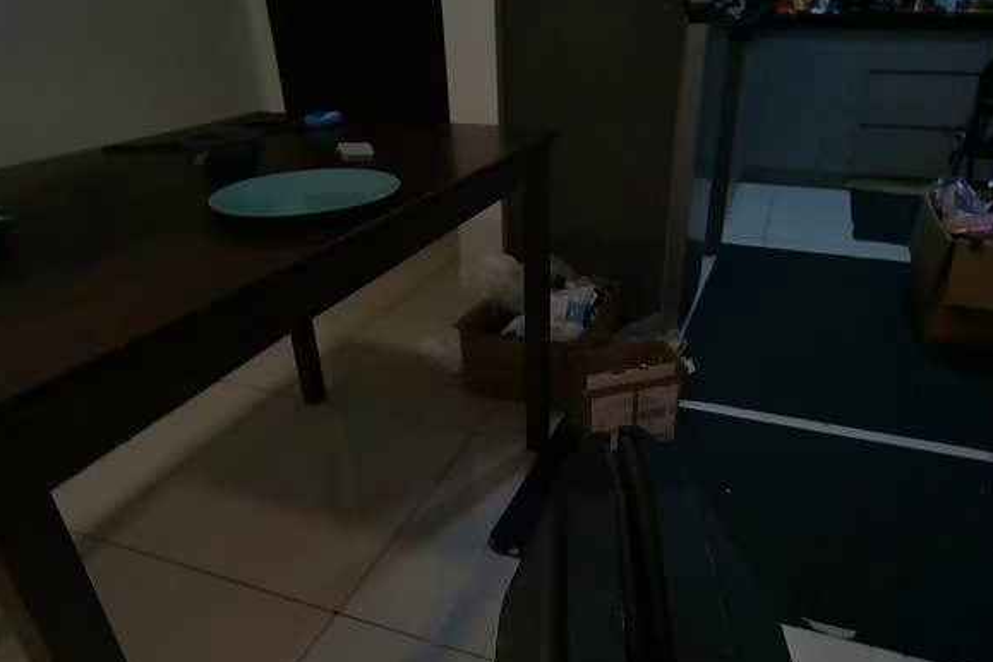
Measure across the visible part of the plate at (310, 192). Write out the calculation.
True size ≈ 20.8 cm
Edges: (209, 205), (398, 181)
Size in the image = √((398 - 209)² + (205 - 181)²) = 191 px
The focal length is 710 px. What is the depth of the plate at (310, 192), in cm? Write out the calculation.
Distance = focal length × true size / size in the image = 710 × 20.8 / 191 = 77.3 cm
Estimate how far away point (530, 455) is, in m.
1.488
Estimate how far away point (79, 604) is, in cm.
50.3
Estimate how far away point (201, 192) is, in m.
0.866
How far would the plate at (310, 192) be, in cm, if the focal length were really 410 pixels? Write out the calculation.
Distance = focal length × true size / size in the image = 410 × 20.8 / 191 = 44.6 cm
